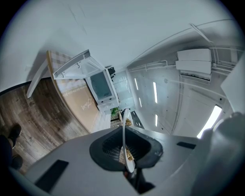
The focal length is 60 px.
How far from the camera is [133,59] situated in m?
2.41

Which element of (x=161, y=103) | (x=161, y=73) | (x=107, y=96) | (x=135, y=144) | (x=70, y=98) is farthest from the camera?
(x=161, y=103)

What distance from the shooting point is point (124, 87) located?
5.62 meters

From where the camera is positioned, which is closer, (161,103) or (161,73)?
(161,73)

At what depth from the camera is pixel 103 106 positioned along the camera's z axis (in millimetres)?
656

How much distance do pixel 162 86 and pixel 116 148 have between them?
3786 millimetres

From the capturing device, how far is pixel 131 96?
5.99 m

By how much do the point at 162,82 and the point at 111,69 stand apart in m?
2.76

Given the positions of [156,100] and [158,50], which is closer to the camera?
[158,50]

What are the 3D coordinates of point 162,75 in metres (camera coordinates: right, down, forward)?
(2.129, -1.176, 2.717)

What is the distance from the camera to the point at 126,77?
529.4cm

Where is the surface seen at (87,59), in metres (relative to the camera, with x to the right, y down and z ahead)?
(-0.158, -0.173, 0.219)

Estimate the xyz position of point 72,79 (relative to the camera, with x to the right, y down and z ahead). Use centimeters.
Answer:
(-38.5, -14.2, 36.6)

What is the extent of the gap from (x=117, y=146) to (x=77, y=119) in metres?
0.39

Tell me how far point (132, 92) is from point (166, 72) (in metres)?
3.72

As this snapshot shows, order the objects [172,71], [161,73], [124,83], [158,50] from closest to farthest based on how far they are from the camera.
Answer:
[158,50], [172,71], [161,73], [124,83]

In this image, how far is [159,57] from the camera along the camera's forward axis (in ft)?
6.90

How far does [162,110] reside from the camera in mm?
3570

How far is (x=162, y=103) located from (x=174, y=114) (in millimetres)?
1059

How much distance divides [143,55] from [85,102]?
7.634ft

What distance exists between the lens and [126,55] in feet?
4.62

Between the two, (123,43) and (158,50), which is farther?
(158,50)

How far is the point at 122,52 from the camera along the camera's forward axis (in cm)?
115.2
